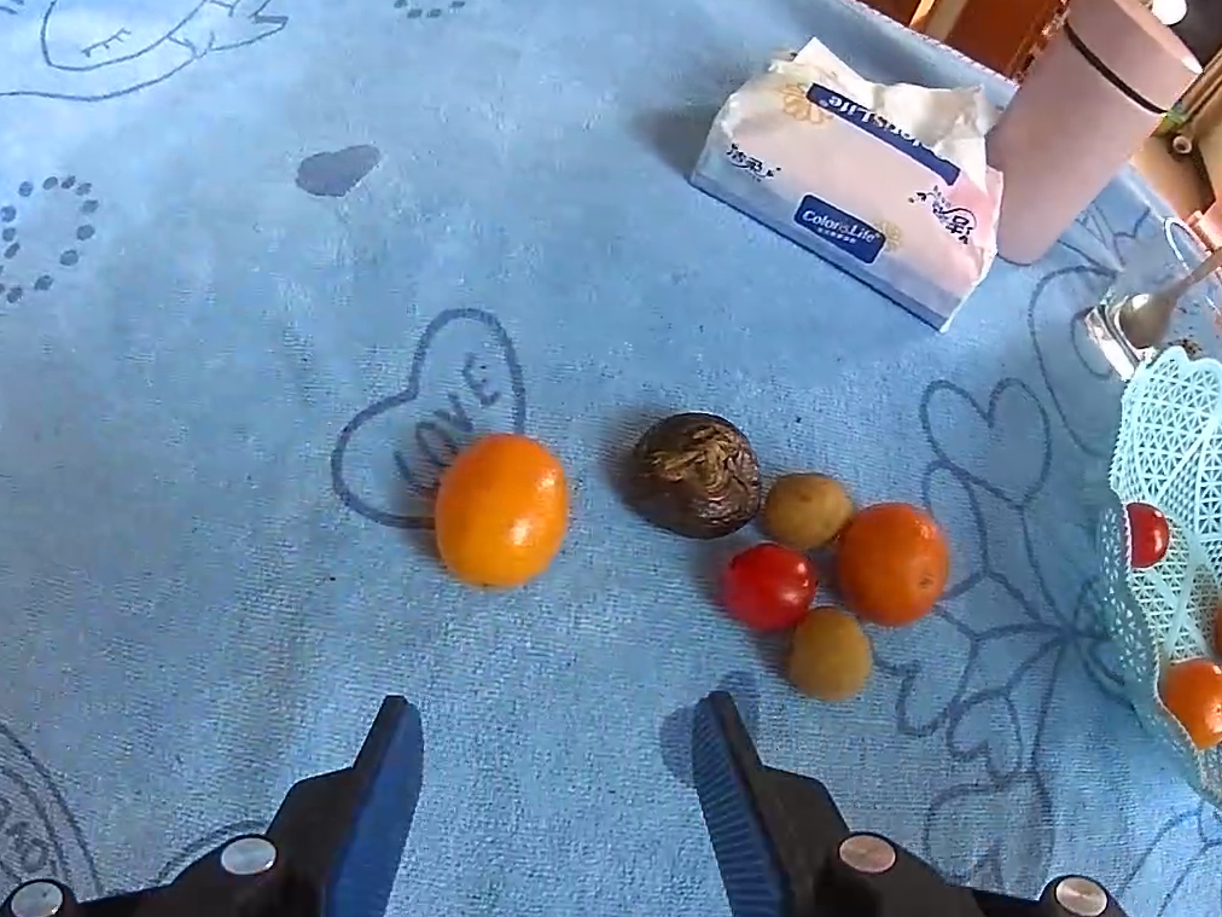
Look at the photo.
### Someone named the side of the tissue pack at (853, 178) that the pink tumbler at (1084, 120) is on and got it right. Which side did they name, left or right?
right

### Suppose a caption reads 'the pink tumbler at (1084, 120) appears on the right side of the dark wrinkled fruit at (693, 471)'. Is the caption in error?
no

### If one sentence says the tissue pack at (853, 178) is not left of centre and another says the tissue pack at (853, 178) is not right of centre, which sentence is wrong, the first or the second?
the second

